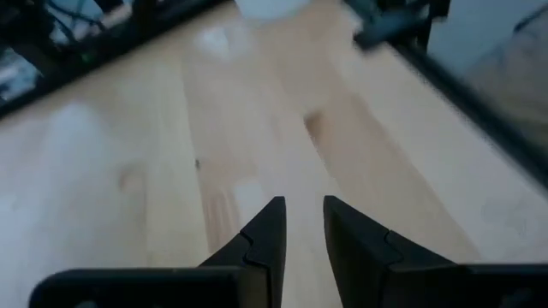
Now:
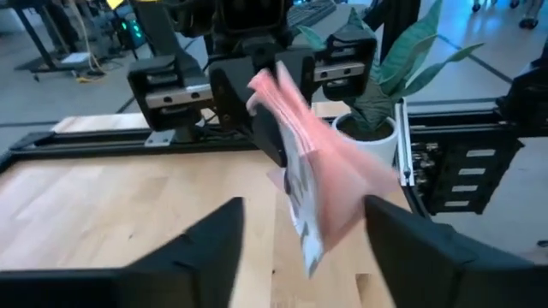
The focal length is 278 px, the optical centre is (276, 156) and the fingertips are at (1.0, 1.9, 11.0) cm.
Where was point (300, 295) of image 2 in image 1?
[235, 178]
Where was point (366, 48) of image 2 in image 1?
out of view
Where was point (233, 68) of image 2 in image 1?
out of view
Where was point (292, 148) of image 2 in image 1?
out of view
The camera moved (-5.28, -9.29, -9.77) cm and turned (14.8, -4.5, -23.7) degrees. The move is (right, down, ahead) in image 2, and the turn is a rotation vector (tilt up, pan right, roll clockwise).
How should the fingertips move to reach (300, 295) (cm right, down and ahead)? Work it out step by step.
In image 1: (235, 178)
Lens distortion: small
With the camera's turn undone = (235, 178) rotated by (-14.8, 4.5, 23.7) degrees = (235, 236)
Disparity in x = 235 - 300 = -65 px
Pixels from centre = 235 - 276 = -41 px
Depth = (focal length * move right - pixels from centre * move ahead) / disparity = (278 * (-5.28) - (-41) * (-9.77)) / (-65) = (-1467.84 - 400.57) / (-65) = -1868.41 / (-65) = 28.7 cm
Right of the camera = (x - centre x) * depth / focal length = (300 - 276) * 28.7 / 278 = 2.5 cm
Down from the camera = (y - centre y) * depth / focal length = (295 - 156) * 28.7 / 278 = 14.3 cm
Offset = (right, down, depth) - fingertips = (2.5, 14.3, 28.7) - (1.0, 1.9, 11.0) = (1.5, 12.4, 17.7) cm
Would closing now pinch that exact spot? no
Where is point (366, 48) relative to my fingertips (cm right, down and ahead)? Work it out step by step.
In image 1: out of view, so can't triangulate
Depth by eye ~ 21.7 cm
Right of the camera = (x - centre x) * depth / focal length = (366 - 276) * 21.7 / 278 = 7.0 cm
Down from the camera = (y - centre y) * depth / focal length = (48 - 156) * 21.7 / 278 = -8.4 cm
Offset = (right, down, depth) - fingertips = (7.0, -8.4, 21.7) - (1.0, 1.9, 11.0) = (6.0, -10.3, 10.7) cm
Would closing now pinch that exact spot? no
